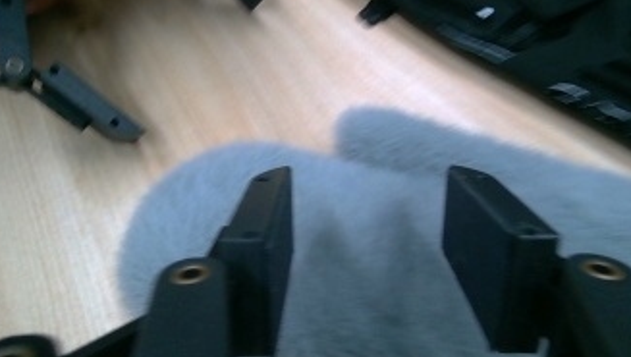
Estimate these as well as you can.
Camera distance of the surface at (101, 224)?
About 17 cm.
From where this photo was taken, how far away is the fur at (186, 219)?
About 16 cm.
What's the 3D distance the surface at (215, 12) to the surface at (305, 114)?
About 9 cm.
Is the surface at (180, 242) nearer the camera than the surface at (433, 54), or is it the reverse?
The surface at (180, 242).
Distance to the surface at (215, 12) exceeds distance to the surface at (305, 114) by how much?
About 4 cm.
